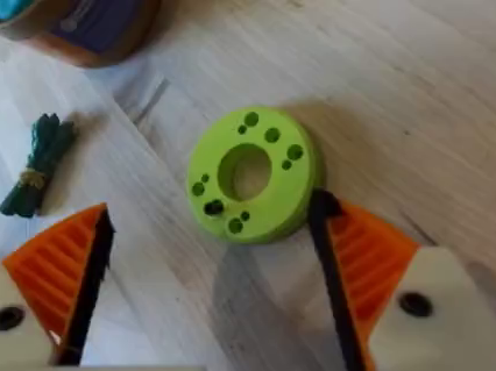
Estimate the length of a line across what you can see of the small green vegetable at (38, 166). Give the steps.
Physical size ≈ 9.6 cm
Edges: (18, 215), (59, 120)
Size in pixels = √((59 − 18)² + (215 − 120)²) = 103 px
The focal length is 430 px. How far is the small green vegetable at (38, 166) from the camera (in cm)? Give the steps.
Depth = focal length × physical size ÷ size in pixels = 430 × 9.6 ÷ 103 = 40.1 cm
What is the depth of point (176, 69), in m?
0.363
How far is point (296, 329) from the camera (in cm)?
25.7
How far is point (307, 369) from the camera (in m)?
0.248
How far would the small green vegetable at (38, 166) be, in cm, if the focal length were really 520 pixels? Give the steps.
Depth = focal length × physical size ÷ size in pixels = 520 × 9.6 ÷ 103 = 48.5 cm
